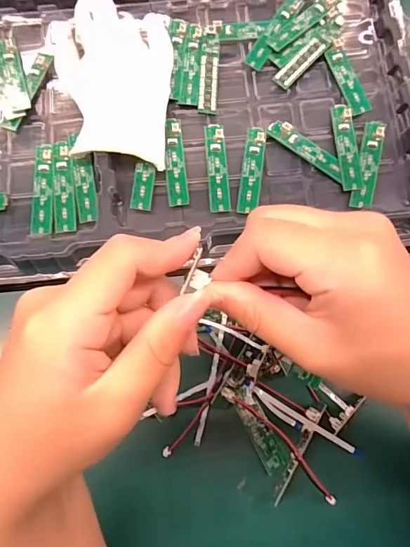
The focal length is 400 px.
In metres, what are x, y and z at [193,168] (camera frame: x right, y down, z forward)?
(-0.010, -0.095, 0.364)

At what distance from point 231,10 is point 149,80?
118mm

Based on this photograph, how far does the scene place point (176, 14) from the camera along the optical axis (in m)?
0.41

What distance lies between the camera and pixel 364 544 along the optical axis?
31.3cm

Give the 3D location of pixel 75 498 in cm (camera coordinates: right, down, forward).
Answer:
(-6.5, 11.2, 20.1)

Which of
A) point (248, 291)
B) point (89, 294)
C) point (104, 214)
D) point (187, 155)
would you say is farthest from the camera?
point (187, 155)

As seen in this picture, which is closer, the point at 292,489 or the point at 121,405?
the point at 121,405

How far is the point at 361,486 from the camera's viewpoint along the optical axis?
1.069 ft

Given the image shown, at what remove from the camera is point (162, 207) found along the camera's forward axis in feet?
1.15

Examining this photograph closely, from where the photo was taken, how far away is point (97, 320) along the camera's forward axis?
13.9 centimetres

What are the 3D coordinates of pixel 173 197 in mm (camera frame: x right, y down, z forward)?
(-28, -66, 349)

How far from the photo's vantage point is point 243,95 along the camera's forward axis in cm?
37.9

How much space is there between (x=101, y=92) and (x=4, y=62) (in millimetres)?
109

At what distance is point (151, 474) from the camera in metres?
0.34

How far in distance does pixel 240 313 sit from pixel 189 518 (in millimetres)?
255

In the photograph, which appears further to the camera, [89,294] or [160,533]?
[160,533]

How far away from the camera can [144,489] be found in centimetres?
33.7

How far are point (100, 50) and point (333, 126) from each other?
222mm

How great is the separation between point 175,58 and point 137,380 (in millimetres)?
335

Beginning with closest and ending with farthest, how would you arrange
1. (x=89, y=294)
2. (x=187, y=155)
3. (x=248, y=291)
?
(x=89, y=294) < (x=248, y=291) < (x=187, y=155)

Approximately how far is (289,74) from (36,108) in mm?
239

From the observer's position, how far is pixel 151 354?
149 millimetres

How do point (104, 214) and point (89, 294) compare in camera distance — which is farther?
point (104, 214)
